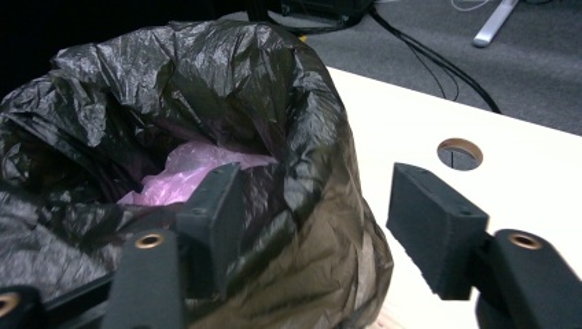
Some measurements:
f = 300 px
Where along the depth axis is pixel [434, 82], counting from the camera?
1.344 metres
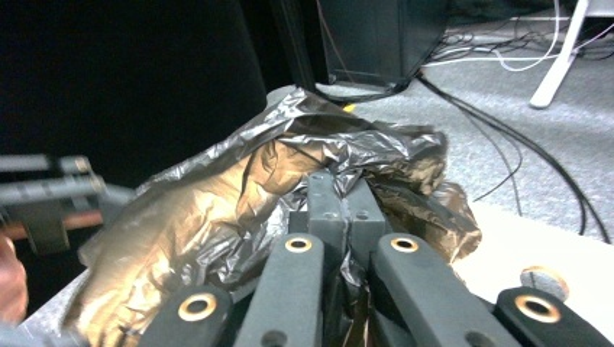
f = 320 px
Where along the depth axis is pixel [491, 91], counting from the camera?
1.615 metres
